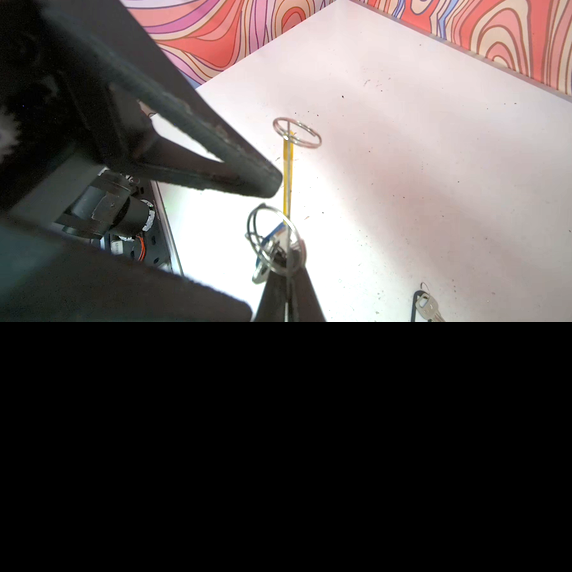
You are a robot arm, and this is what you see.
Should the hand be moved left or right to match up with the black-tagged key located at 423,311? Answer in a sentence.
Pretty sure it's right.
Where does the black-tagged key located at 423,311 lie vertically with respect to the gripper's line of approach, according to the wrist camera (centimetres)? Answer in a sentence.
Offset is 22.0 centimeters down.
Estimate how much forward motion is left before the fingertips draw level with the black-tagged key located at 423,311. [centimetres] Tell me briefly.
9.0 centimeters along the approach axis.
